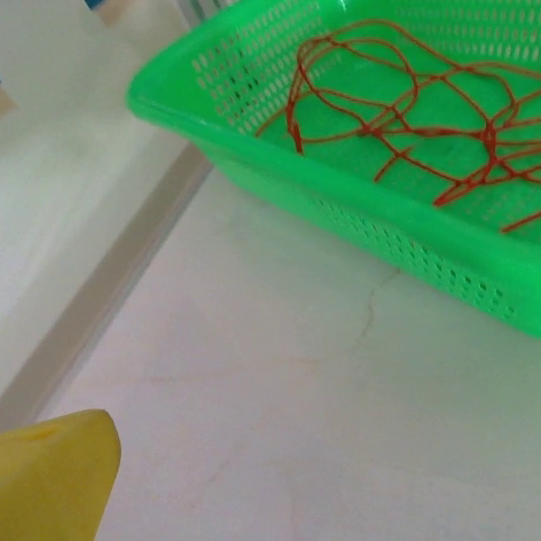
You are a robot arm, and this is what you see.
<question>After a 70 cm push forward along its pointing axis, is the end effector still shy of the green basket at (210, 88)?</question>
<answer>no</answer>
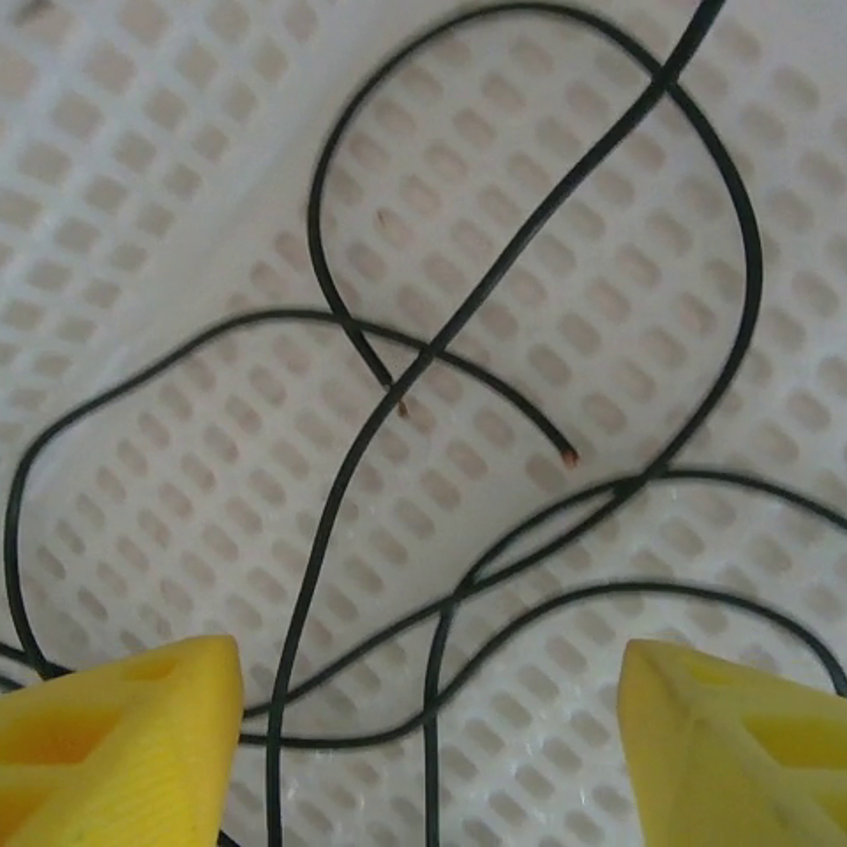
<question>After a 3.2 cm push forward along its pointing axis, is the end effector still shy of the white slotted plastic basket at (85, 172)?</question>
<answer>yes</answer>
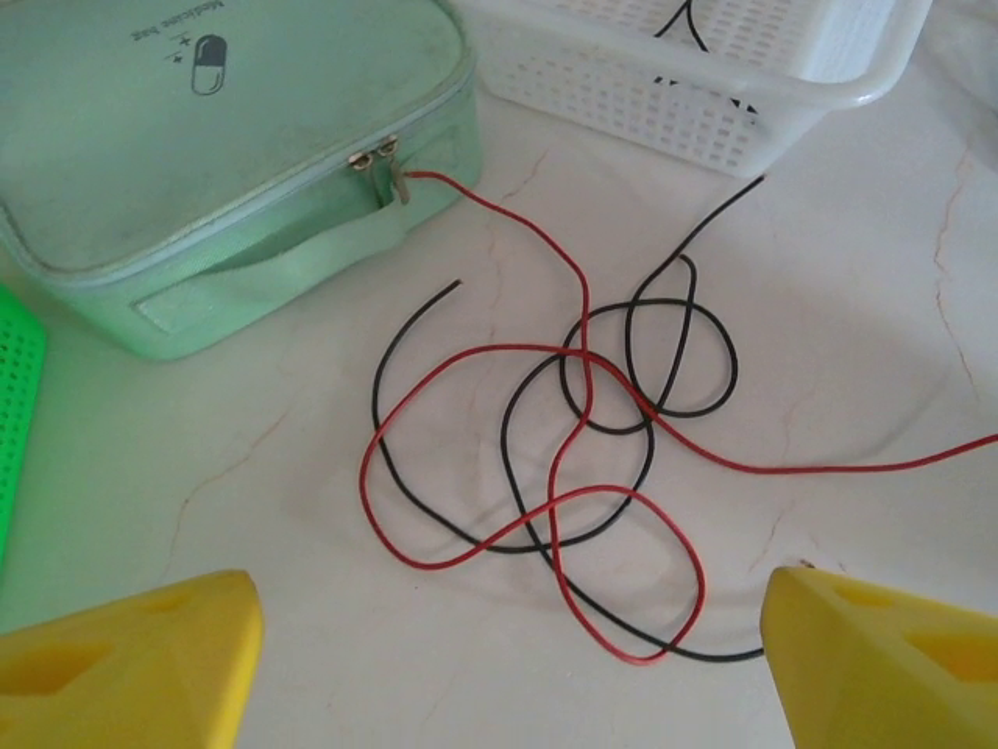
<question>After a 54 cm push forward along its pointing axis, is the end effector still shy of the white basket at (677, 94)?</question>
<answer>no</answer>
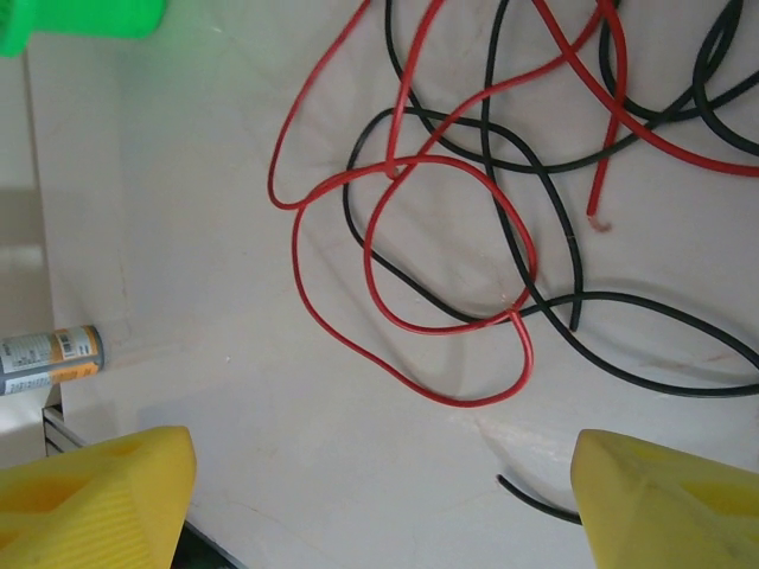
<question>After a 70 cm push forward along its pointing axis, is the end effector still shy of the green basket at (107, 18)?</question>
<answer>no</answer>
